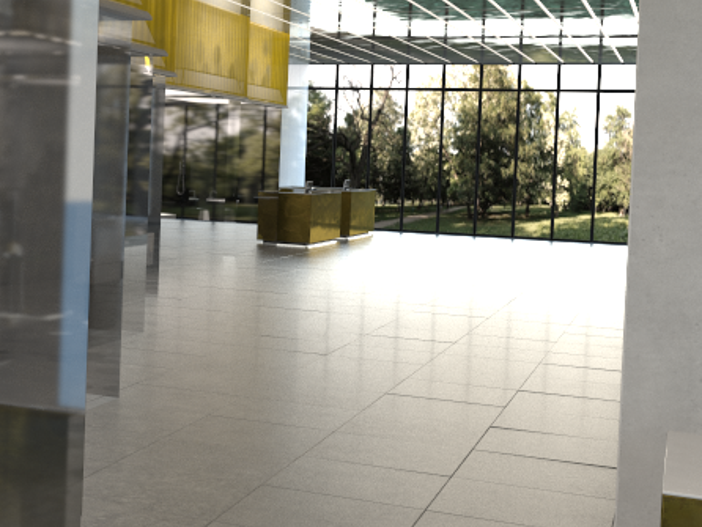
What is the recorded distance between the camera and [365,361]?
57.8 feet

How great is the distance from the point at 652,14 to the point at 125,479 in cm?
491

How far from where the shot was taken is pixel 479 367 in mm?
17818

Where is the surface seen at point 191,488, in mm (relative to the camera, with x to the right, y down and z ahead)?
(-1197, 1697, 10284)

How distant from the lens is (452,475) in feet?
38.1

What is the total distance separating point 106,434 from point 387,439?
2.57 metres

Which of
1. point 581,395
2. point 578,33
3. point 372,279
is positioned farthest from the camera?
point 578,33

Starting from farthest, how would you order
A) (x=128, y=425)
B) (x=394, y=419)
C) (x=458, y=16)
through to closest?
(x=458, y=16)
(x=394, y=419)
(x=128, y=425)

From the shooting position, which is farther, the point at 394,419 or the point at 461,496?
the point at 394,419

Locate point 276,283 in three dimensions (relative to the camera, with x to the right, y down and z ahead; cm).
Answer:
(-149, 41, 2725)

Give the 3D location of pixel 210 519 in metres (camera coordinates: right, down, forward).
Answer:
(-0.97, 1.77, 9.47)

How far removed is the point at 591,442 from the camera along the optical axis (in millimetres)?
13508

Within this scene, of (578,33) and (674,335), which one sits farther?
(578,33)

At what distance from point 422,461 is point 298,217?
27.3m

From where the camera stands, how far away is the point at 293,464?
37.5ft

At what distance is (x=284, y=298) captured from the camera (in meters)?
24.6

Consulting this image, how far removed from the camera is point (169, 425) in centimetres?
1255

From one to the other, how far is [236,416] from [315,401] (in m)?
1.35

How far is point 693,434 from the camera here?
7799 millimetres

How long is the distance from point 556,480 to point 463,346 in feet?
25.9

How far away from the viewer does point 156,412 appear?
515 inches

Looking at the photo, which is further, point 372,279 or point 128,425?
point 372,279

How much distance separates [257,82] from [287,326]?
1590cm
